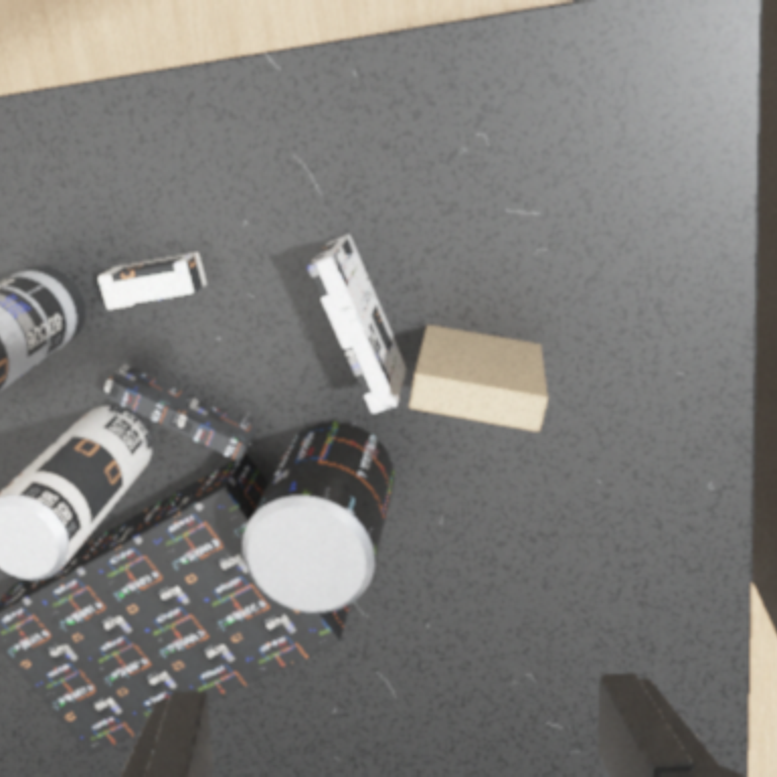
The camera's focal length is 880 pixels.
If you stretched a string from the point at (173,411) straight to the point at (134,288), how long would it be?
approx. 0.08 metres
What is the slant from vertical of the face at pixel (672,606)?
approx. 90°
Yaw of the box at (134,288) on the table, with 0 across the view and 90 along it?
approx. 11°
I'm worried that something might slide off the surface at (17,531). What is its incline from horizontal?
approx. 0°
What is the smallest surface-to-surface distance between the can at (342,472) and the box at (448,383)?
approx. 0.06 metres
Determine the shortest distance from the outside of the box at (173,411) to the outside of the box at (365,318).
approx. 0.09 metres
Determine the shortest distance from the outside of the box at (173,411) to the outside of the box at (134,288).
approx. 0.05 metres
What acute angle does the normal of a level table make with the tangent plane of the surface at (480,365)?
approx. 0°
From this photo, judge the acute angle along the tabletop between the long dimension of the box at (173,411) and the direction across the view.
approx. 25°
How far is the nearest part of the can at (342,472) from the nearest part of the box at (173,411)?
approx. 0.02 metres
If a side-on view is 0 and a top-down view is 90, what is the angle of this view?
approx. 67°
